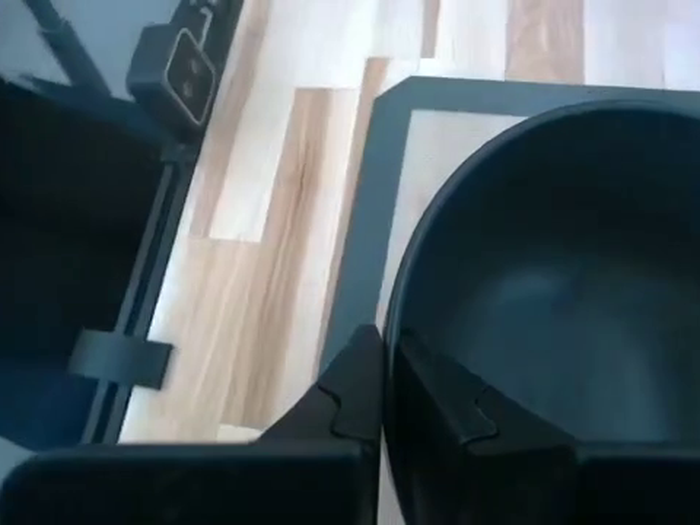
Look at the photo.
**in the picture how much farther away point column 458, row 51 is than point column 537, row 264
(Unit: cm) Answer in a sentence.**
Point column 458, row 51 is farther from the camera than point column 537, row 264 by 15.5cm.

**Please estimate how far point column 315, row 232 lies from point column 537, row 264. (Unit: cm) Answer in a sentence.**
Measured point to point, point column 315, row 232 and point column 537, row 264 are 14.9cm apart.

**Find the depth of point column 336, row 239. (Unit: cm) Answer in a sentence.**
The photo places point column 336, row 239 at a depth of 26.8cm.

